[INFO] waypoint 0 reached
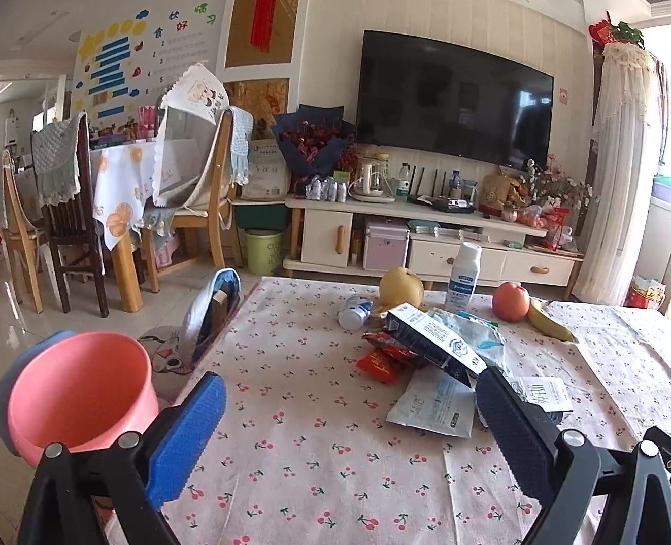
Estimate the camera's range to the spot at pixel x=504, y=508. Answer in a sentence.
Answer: I'd estimate 19.7 centimeters.
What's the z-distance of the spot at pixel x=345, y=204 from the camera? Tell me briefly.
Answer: About 149.3 centimeters from the camera.
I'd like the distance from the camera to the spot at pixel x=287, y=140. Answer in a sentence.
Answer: The camera is 144.9 centimeters from the spot at pixel x=287, y=140.
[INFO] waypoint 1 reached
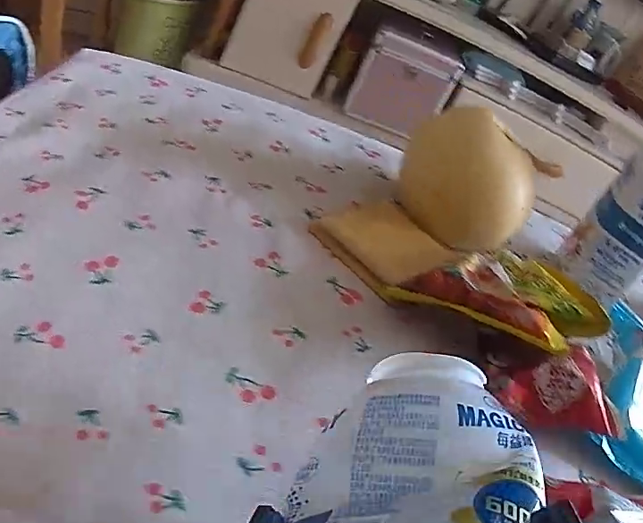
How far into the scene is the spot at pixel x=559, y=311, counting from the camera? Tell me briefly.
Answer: Depth: 23.6 centimeters.
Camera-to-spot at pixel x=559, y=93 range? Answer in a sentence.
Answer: I'd estimate 133.0 centimeters.
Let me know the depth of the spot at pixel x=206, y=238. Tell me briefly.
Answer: 24.2 centimeters or so.
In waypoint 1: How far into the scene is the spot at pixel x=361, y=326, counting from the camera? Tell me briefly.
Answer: 23.2 centimeters.
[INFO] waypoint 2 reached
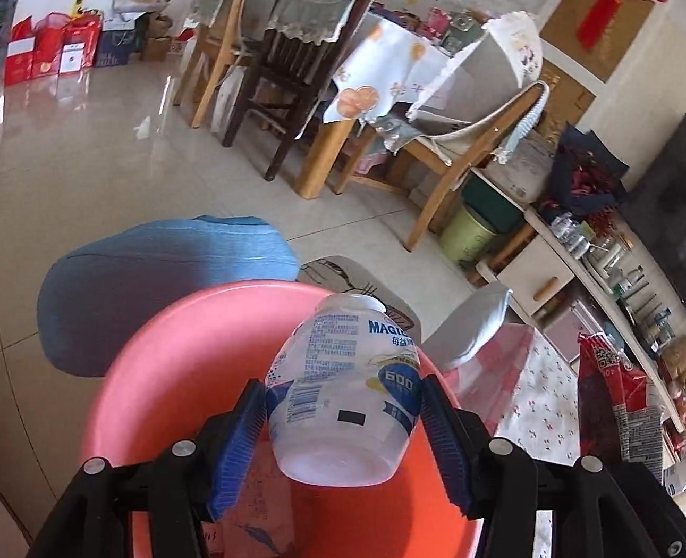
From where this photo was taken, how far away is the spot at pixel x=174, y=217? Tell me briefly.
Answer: Somewhere near 93.2 centimeters.
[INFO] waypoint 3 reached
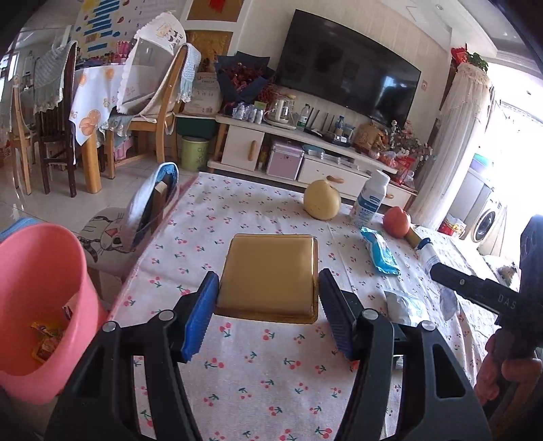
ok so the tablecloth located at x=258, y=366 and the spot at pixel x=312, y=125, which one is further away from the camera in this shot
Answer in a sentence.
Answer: The spot at pixel x=312, y=125 is more distant.
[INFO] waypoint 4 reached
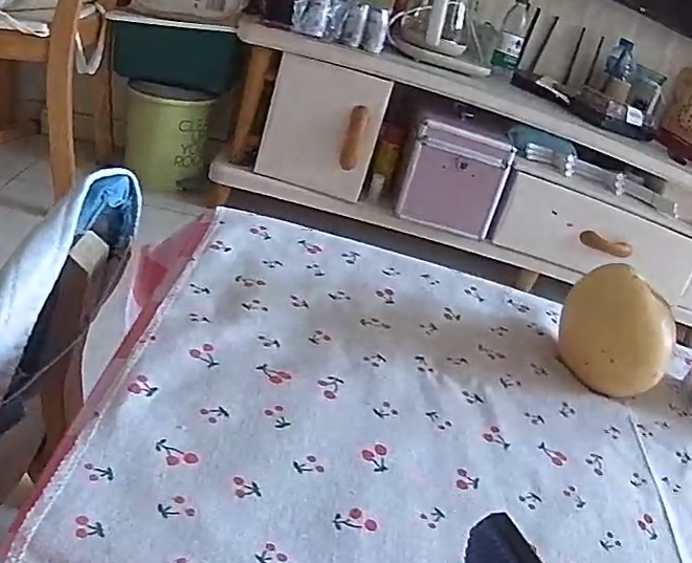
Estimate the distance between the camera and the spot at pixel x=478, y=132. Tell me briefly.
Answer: Around 134.2 centimeters.
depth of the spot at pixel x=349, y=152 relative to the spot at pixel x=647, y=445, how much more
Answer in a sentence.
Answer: The spot at pixel x=349, y=152 sits 101.9 centimeters further back.
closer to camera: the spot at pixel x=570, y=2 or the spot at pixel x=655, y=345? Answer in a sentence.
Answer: The closer one is the spot at pixel x=655, y=345.
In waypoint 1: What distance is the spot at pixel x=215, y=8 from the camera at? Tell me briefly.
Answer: Estimated at 127.0 centimeters.
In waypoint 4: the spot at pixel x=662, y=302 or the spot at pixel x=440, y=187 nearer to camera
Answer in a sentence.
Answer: That's the spot at pixel x=662, y=302.
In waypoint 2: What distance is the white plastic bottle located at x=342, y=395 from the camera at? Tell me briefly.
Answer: Looks like 10.3 centimeters.
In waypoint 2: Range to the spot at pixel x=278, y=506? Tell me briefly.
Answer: Close to 26.6 centimeters.
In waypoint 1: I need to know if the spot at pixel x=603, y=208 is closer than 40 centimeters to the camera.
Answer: Yes.
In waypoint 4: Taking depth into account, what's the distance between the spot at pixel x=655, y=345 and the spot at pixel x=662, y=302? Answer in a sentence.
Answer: The distance is about 2.9 centimeters.
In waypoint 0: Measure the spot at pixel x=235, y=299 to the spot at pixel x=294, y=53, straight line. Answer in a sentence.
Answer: The distance is about 154.4 centimeters.
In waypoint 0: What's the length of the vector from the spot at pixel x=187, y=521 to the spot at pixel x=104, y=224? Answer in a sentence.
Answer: The distance is about 125.5 centimeters.
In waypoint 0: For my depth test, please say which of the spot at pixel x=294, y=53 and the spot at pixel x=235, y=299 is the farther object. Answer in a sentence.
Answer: My answer is the spot at pixel x=294, y=53.
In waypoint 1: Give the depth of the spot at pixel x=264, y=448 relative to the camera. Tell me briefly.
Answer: 17.0 centimeters, roughly.
